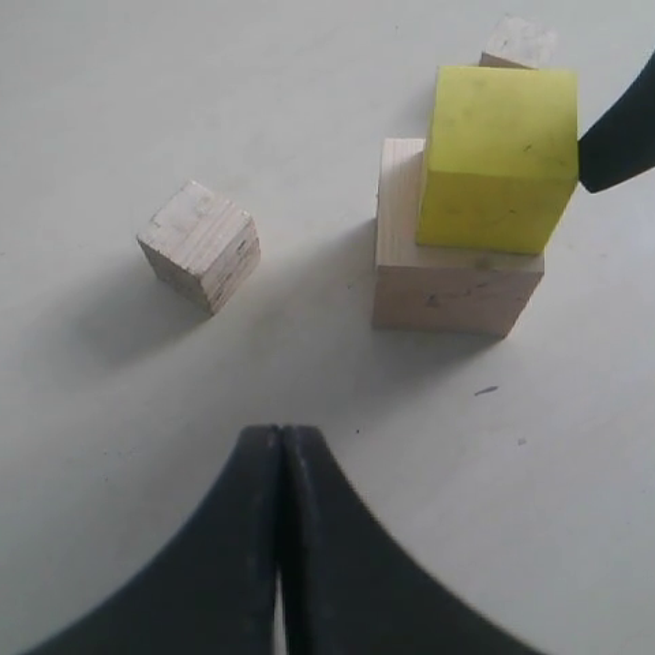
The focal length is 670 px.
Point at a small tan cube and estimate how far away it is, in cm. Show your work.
Location: (516, 41)
Opposite edges: (487, 40), (554, 44)
Apparent size = sqrt((554 - 487)^2 + (44 - 40)^2) = 67 px
Physical size: about 4.2 cm
Depth = focal length * physical size / apparent size = 670 * 4.2 / 67 = 42.0 cm
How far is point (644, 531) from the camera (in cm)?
34.2
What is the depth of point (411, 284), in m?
0.345
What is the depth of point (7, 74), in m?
0.520
